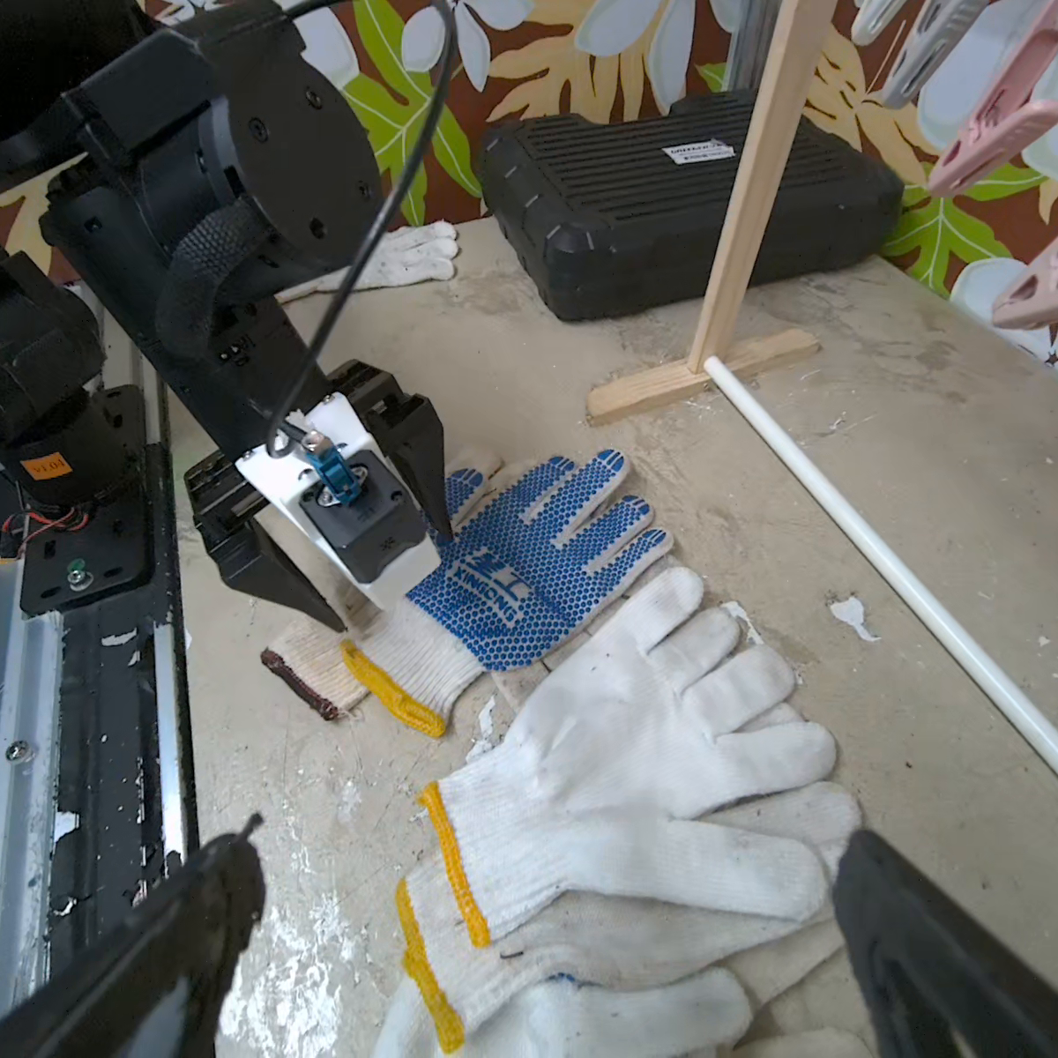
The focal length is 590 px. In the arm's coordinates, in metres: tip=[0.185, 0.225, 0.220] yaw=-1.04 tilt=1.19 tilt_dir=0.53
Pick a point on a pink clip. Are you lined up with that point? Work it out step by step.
Pink clip: pixel (1010, 119)
Where the gripper would land, going straight down: (537, 998)
Offset right in the image ≈ 0.161 m
Offset up in the image ≈ 0.214 m
Image right, in the arm's axes = (cos(yaw), sin(yaw)) = (cos(-1.04), sin(-1.04)) = (0.506, -0.862)
Image up, in the arm's axes = (-sin(yaw), cos(yaw)) = (0.862, 0.506)
Move = offset right × image right + offset up × image up = 0.161 × (0.506, -0.862) + 0.214 × (0.862, 0.506) = (0.266, -0.030) m
Target = tip + move = (0.185, 0.225) + (0.266, -0.030) = (0.451, 0.195) m
Length of the move = √(0.266² + (-0.030)²) = 0.268 m
Lined up (within 0.02 m)? 0.268 ≥ 0.02, so no
